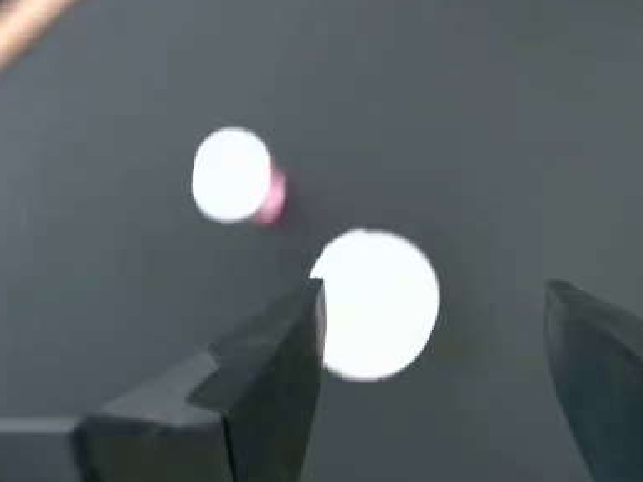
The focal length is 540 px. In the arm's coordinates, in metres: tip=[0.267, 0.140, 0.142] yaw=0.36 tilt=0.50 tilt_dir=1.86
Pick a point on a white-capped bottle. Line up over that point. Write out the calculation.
White-capped bottle: at (377, 303)
Spot straight below the gripper: (407, 296)
Gap right in the image ≈ -0.011 m
Gap up in the image ≈ -0.002 m
Image right, in the arm's axes = (cos(yaw), sin(yaw)) = (cos(0.36), sin(0.36)) = (0.936, 0.352)
Image up, in the arm's axes = (-sin(yaw), cos(yaw)) = (-0.352, 0.936)
Move = gap right · image right + gap up · image up = -0.011 · (0.936, 0.352) + (-0.002) · (-0.352, 0.936) = (-0.010, -0.006) m
Goal = tip + move = (0.267, 0.140) + (-0.010, -0.006) = (0.257, 0.134) m
Distance to move = √((-0.010)² + (-0.006)²) = 0.012 m
Lined up already (within 0.02 m)? 0.012 < 0.02, so yes
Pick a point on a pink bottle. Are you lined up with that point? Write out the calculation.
Pink bottle: at (235, 178)
Spot straight below the gripper: (407, 296)
Gap right in the image ≈ -0.061 m
Gap up in the image ≈ 0.041 m
Image right, in the arm's axes = (cos(yaw), sin(yaw)) = (cos(0.36), sin(0.36)) = (0.936, 0.352)
Image up, in the arm's axes = (-sin(yaw), cos(yaw)) = (-0.352, 0.936)
Move = gap right · image right + gap up · image up = -0.061 · (0.936, 0.352) + 0.041 · (-0.352, 0.936) = (-0.072, 0.017) m
Goal = tip + move = (0.267, 0.140) + (-0.072, 0.017) = (0.195, 0.157) m
Distance to move = √((-0.072)² + 0.017²) = 0.074 m
Lined up (within 0.02 m)? 0.074 ≥ 0.02, so no
